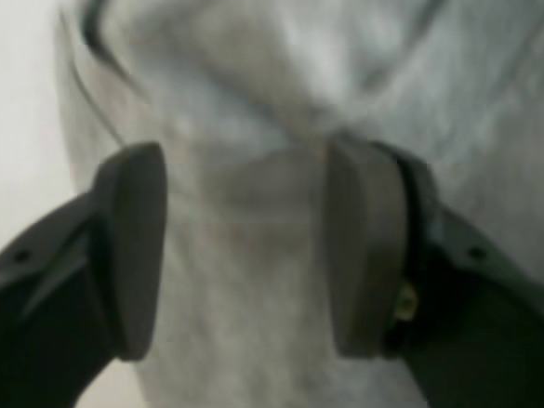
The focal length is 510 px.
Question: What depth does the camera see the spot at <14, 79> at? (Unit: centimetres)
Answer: 22.0

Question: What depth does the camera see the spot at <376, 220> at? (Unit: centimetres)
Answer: 8.3

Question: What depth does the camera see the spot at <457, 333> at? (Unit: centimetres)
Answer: 7.9

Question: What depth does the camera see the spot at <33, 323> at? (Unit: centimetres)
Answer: 7.2

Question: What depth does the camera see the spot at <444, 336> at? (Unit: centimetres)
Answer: 8.3

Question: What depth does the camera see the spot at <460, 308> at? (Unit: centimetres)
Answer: 7.8

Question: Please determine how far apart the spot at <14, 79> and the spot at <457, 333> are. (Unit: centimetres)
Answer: 21.4

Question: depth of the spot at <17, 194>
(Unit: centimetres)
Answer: 22.3

